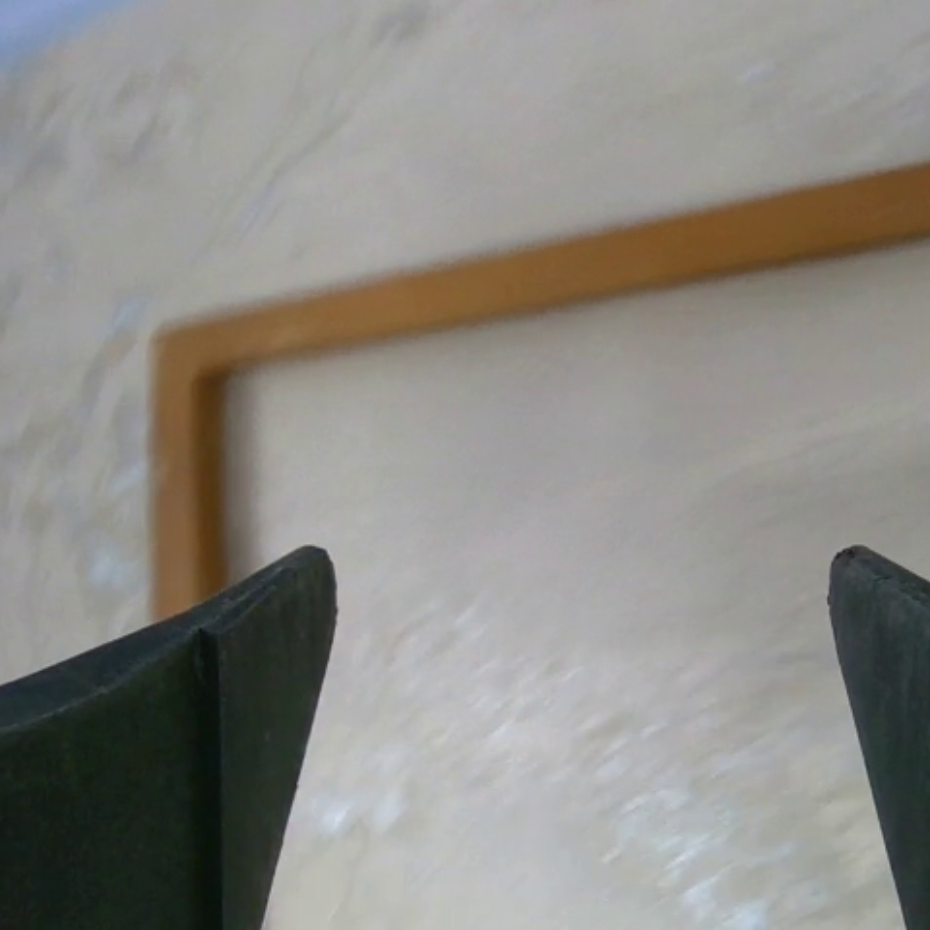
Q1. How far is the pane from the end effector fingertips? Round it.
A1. 12 centimeters

